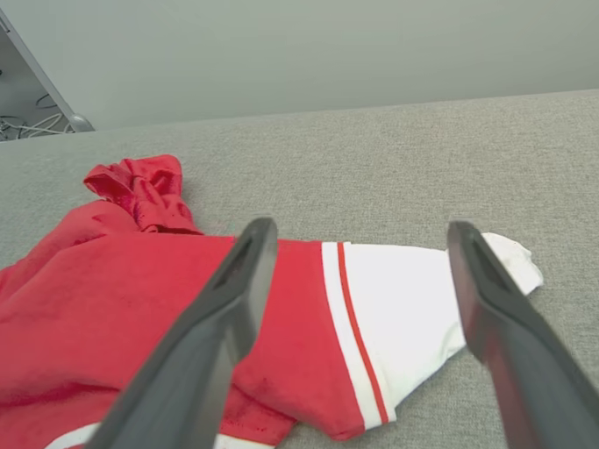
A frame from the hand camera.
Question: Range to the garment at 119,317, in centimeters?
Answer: Maybe 22.7 centimeters.

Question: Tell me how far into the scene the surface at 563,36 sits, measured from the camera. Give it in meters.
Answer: It's roughly 0.487 meters from the lens.

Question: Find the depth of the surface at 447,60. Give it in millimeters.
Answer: Looks like 561 millimeters.

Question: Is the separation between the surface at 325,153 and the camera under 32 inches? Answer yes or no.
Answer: yes

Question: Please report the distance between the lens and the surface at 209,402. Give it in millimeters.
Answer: Its depth is about 71 millimeters.

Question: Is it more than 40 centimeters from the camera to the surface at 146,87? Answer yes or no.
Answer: yes

